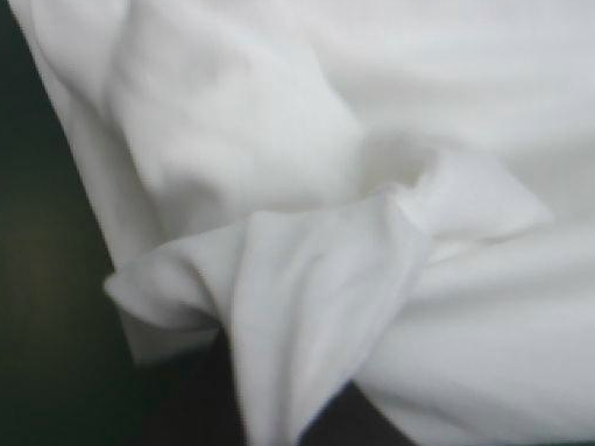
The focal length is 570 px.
Along the camera's viewing axis, the spot at 94,427 is 0.202m out.
Along the camera's viewing axis, the spot at 100,408 is 0.201m out.
Along the camera's viewing axis, the spot at 36,331 is 0.196m out.
Along the camera's viewing axis, the spot at 128,360 is 0.199m out.
Along the camera's viewing axis, the spot at 99,291 is 0.195m out.
Along the camera's viewing axis, the spot at 28,256 is 0.192m out.
Along the camera's viewing axis, the spot at 13,295 is 0.194m out.
